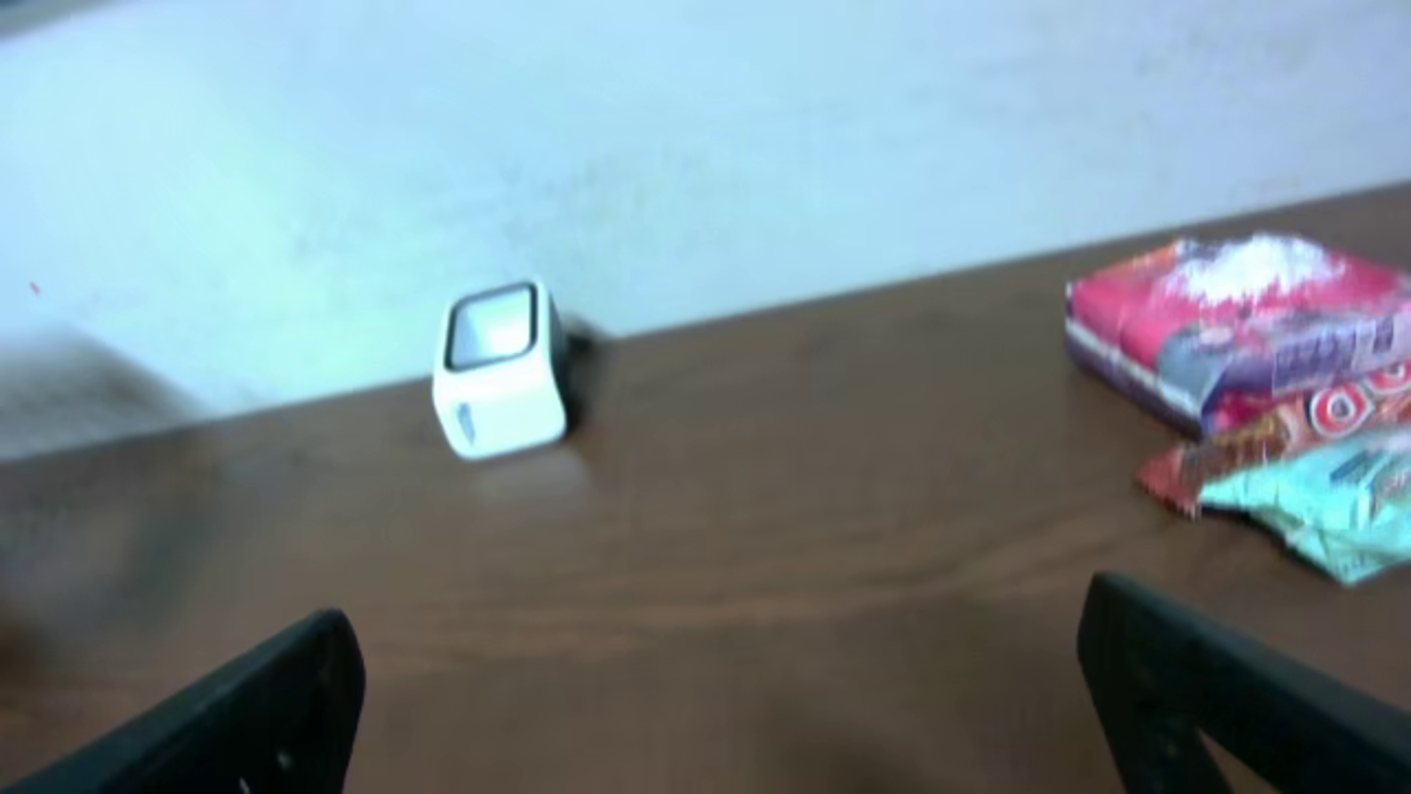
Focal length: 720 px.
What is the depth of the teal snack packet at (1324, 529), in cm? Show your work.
Physical size ≈ 5.0 cm
Endpoints: (1301, 454), (1341, 580)
Size in pixels = sqrt((1341 - 1301)^2 + (580 - 454)^2) = 132 px
Distance from the camera = focal length * physical size / size in pixels = 720 * 5.0 / 132 = 27.3 cm
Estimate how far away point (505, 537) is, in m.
0.442
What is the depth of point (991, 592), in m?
0.321
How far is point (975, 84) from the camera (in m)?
0.527
